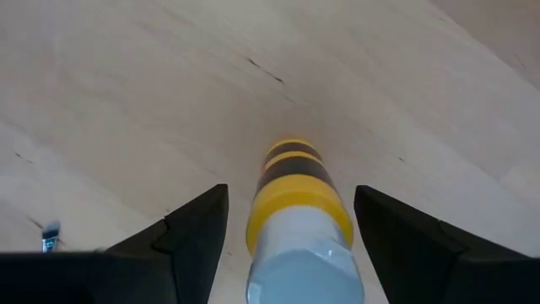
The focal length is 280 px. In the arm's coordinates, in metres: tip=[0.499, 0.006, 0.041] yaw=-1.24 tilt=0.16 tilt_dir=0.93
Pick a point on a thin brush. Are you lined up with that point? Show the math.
Thin brush: at (51, 230)
Going straight down, the gripper lands at: (295, 196)
Error right in the picture: about -0.156 m
Error up in the picture: about -0.049 m
Picture right, in the arm's axes = (cos(yaw), sin(yaw)) = (cos(-1.24), sin(-1.24)) = (0.325, -0.946)
Picture up, in the arm's axes = (-sin(yaw), cos(yaw)) = (0.946, 0.325)
Move = error right * picture right + error up * picture up = -0.156 * (0.325, -0.946) + (-0.049) * (0.946, 0.325) = (-0.097, 0.132) m
Goal = tip + move = (0.499, 0.006) + (-0.097, 0.132) = (0.402, 0.138) m
Distance to move = sqrt((-0.097)^2 + 0.132^2) = 0.164 m
Lined up (within 0.02 m)? 0.164 >= 0.02, so no
